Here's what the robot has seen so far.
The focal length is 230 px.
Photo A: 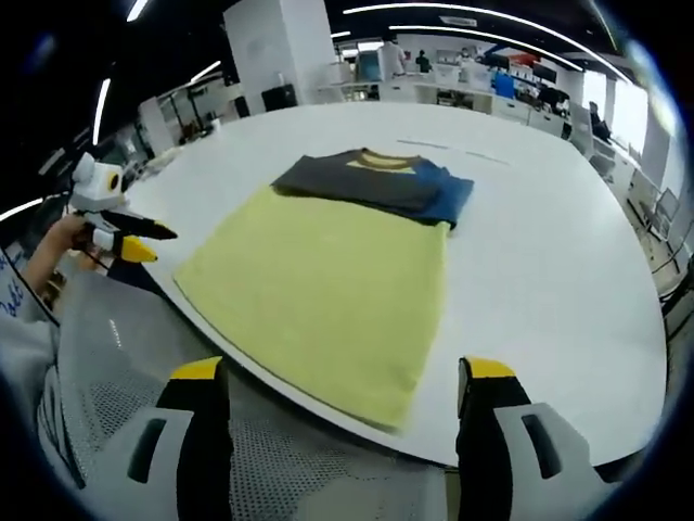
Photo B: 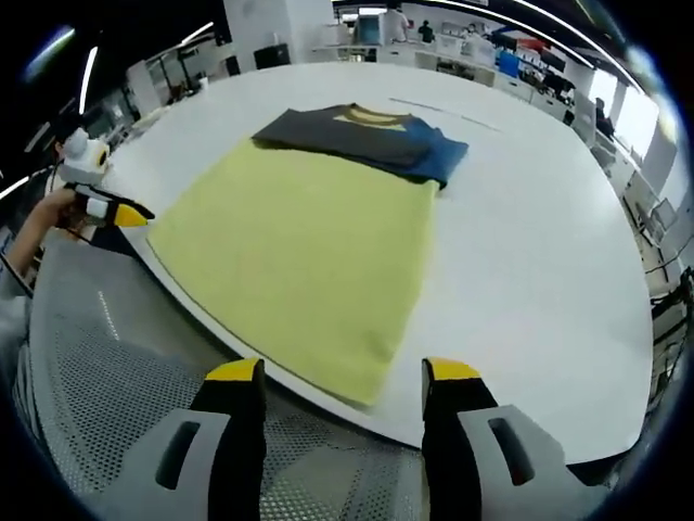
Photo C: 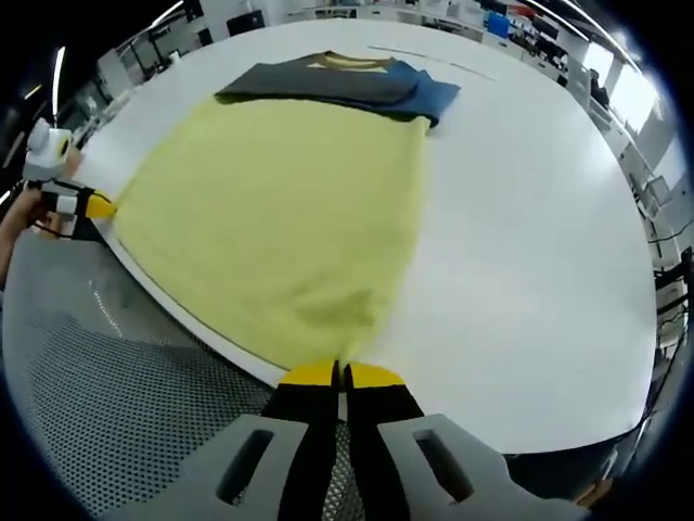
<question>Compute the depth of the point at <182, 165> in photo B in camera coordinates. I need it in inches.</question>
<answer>14.4 inches</answer>
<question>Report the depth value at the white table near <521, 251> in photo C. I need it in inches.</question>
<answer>5.5 inches</answer>
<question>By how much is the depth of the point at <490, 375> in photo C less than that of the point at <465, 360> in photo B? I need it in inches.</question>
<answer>1.6 inches</answer>
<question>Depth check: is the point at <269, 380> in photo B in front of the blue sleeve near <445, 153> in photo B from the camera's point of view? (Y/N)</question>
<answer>Y</answer>
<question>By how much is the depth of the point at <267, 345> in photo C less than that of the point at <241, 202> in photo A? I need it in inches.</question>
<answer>11.4 inches</answer>
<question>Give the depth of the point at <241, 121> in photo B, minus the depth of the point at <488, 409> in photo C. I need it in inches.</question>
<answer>13.6 inches</answer>
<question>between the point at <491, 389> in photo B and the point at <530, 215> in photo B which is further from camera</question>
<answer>The point at <530, 215> in photo B</answer>
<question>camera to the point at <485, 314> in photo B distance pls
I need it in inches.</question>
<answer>6.7 inches</answer>
